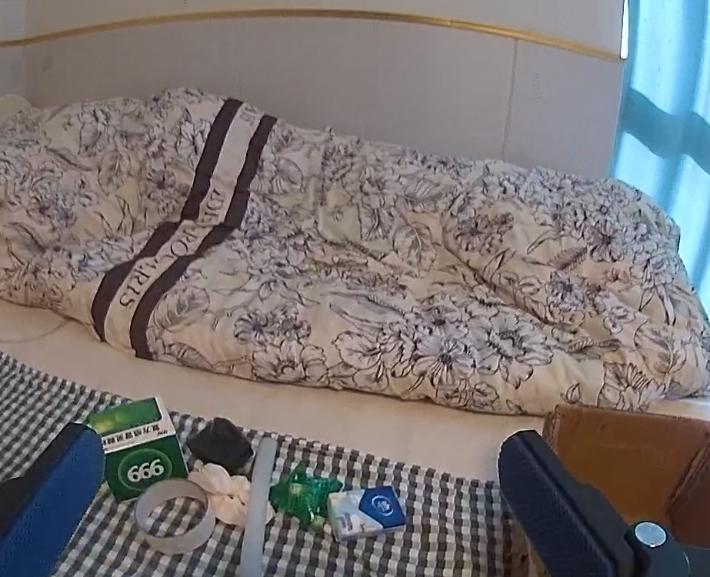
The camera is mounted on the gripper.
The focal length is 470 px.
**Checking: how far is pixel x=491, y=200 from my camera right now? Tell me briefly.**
Roughly 87.4 cm from the viewpoint.

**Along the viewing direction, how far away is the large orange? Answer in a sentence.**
The camera can't see the large orange from here.

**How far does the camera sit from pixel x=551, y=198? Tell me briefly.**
Roughly 86.6 cm from the viewpoint.

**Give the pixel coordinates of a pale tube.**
x=257, y=518

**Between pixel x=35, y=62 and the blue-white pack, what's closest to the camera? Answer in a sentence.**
The blue-white pack is in front.

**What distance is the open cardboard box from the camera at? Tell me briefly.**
42.7 cm or so.

